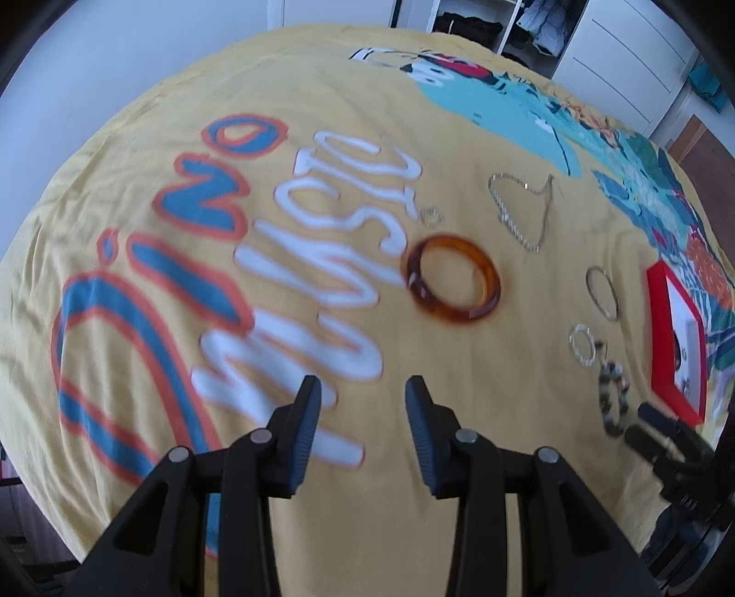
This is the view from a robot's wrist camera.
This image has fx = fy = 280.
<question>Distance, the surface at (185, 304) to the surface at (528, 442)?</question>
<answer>Approx. 0.25 metres</answer>
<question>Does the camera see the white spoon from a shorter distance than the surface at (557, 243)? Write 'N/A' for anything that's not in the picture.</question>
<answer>N/A</answer>
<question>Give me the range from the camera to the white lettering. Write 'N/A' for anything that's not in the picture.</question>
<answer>Approx. 0.19 metres</answer>
